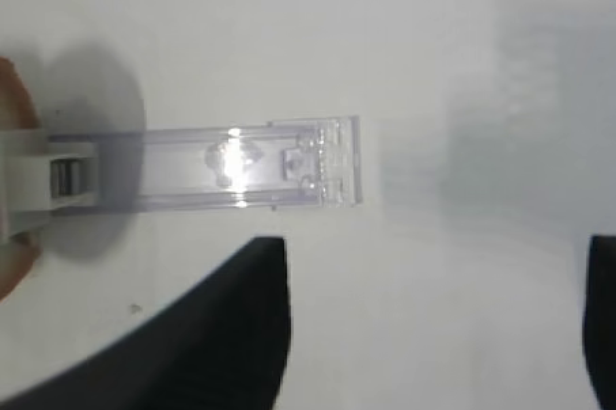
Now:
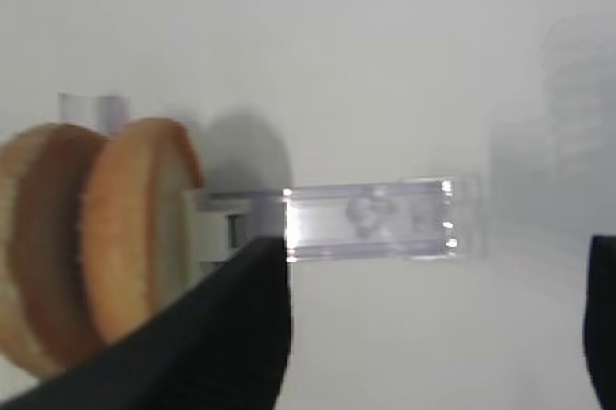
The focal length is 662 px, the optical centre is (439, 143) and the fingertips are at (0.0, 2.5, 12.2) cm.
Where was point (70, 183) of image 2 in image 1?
out of view
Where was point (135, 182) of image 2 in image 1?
out of view
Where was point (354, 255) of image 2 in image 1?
[213, 205]
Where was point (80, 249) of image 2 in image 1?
out of view
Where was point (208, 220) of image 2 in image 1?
[28, 165]
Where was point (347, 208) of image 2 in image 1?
[206, 153]
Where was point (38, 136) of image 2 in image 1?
out of view
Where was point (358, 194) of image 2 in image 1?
[220, 138]
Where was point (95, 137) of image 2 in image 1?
out of view
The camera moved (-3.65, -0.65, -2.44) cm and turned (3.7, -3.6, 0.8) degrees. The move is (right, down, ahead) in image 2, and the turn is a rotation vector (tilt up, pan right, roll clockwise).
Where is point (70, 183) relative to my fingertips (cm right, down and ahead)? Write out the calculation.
Match in image 1: out of view, so can't triangulate
Depth by eye ~ 24.0 cm
Right of the camera ~ -13.2 cm
Down from the camera ~ 1.5 cm
From the fingertips = (right, down, depth) - fingertips = (-13.2, 1.5, 24.0) - (0.0, 2.5, 12.2) = (-13.2, -1.0, 11.8) cm
Between the fingers? no
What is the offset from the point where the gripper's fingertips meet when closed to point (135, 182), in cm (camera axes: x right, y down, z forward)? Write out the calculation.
Match in image 1: out of view, so can't triangulate
Depth by eye ~ 22.6 cm
Right of the camera = (x - centre x) * depth / focal length = (135 - 439) * 22.6 / 662 = -10.4 cm
Down from the camera = (y - centre y) * depth / focal length = (182 - 143) * 22.6 / 662 = 1.3 cm
From the fingertips = (right, down, depth) - fingertips = (-10.4, 1.3, 22.6) - (0.0, 2.5, 12.2) = (-10.4, -1.2, 10.4) cm
Between the fingers? no
